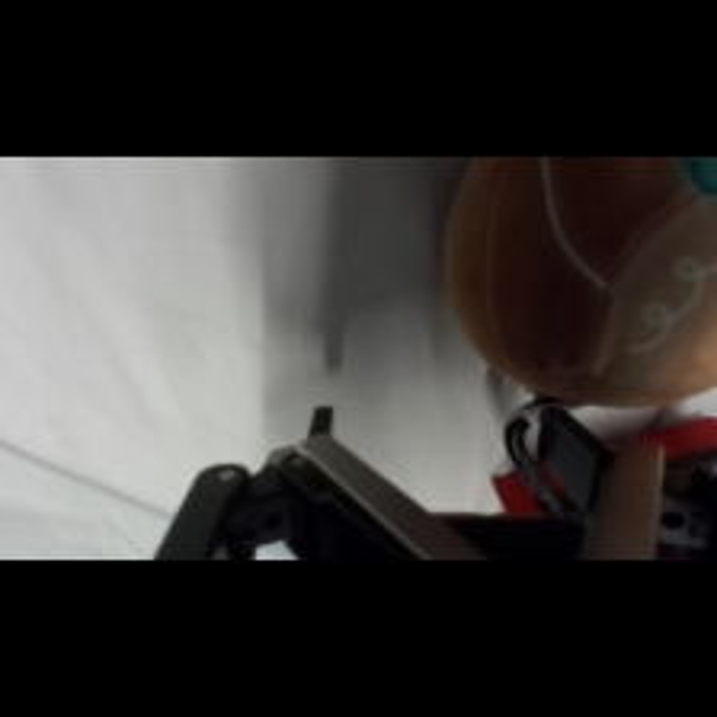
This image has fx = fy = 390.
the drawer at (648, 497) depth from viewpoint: 8.5 centimeters
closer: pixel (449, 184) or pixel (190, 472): pixel (449, 184)
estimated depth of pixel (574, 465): 12.3 centimeters
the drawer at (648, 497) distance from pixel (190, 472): 20.2 centimeters
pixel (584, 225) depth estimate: 10.7 centimeters
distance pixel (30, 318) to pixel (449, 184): 18.9 centimeters
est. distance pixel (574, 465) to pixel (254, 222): 14.7 centimeters
